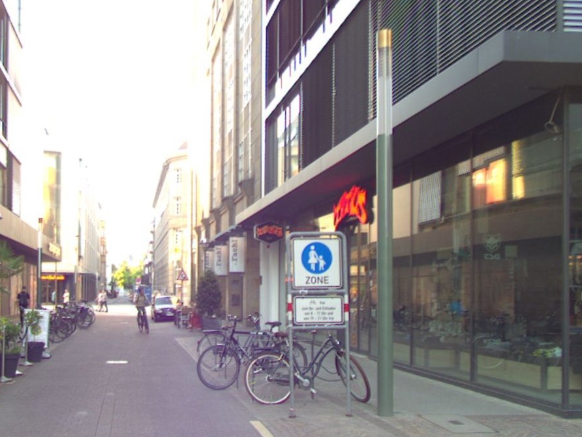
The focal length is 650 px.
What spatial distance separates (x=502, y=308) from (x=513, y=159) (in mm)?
19632

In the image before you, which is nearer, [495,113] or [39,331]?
[495,113]

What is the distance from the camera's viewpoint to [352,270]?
8089 millimetres

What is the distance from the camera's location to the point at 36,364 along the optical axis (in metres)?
13.6

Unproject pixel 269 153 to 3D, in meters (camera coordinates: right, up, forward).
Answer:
(-0.85, 2.26, 23.94)

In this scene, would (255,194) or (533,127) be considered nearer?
(533,127)

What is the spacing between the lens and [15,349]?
11126 mm

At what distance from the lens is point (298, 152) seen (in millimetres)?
19730

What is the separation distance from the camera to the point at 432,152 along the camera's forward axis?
1212 centimetres

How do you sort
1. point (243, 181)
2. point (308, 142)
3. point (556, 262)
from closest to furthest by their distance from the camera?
point (308, 142) → point (556, 262) → point (243, 181)

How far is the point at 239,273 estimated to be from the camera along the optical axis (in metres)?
27.1

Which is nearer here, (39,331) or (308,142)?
(39,331)

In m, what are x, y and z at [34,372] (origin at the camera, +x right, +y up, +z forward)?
(-5.06, -2.95, 12.05)

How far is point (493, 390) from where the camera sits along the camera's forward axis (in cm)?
970

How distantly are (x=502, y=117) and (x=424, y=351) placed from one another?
13.8ft

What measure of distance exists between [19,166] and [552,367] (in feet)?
98.5

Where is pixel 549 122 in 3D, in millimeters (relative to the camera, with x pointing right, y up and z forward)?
(3568, 1283, 10438)

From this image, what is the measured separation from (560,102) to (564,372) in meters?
3.48

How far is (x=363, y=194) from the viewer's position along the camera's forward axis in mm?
14716

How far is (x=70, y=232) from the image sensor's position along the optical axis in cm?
6828

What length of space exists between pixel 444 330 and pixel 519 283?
1.57 metres

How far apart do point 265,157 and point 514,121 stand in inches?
566

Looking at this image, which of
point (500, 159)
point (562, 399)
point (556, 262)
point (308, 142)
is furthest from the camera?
point (556, 262)
